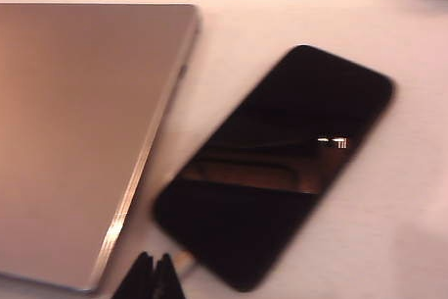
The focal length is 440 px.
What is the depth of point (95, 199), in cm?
26.3
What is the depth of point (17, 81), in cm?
34.6
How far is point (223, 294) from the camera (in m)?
0.238
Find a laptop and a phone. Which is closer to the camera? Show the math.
Laptop: at (23, 110), depth ≈ 32.4 cm
Phone: at (252, 184), depth ≈ 26.4 cm
Comparison: 26.4 < 32.4
Answer: phone
